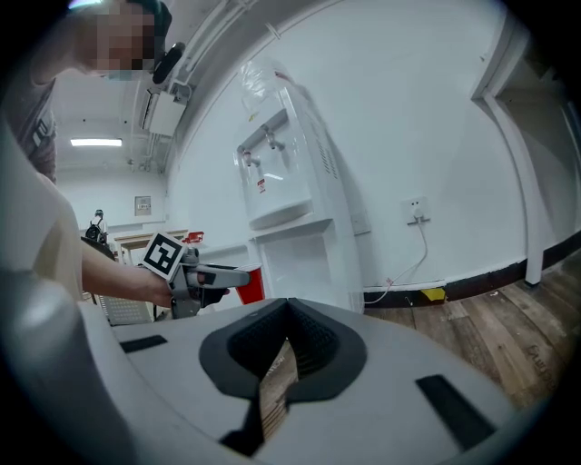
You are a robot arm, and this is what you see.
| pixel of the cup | <253, 283> |
